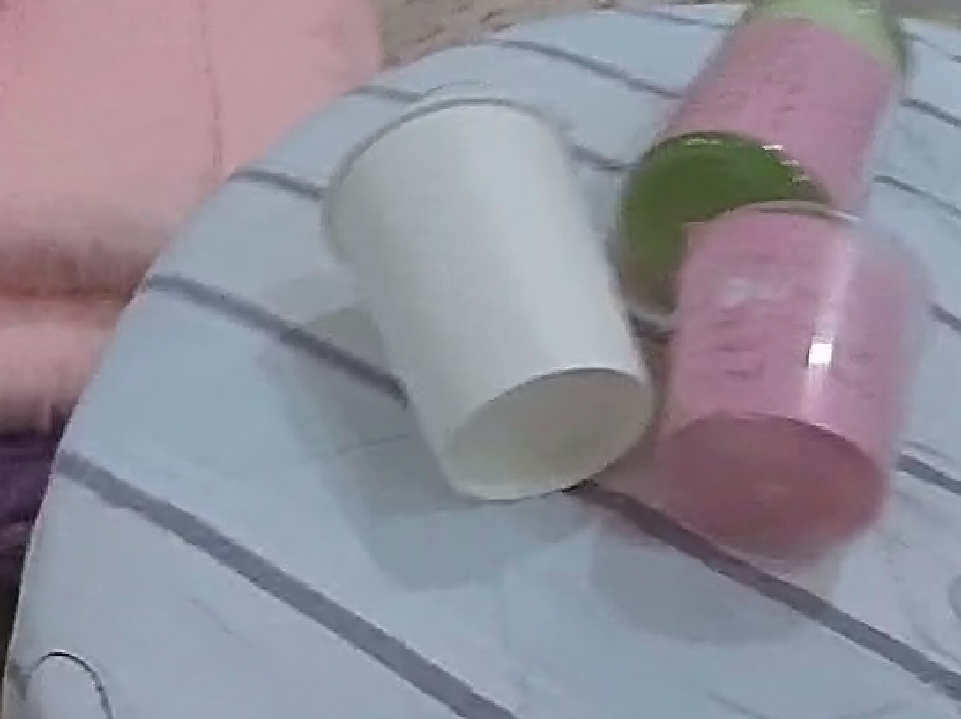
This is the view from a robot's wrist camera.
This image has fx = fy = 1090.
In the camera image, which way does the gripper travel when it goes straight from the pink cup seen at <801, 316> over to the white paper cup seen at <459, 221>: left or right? left
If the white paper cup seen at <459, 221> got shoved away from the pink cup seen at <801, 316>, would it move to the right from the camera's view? no
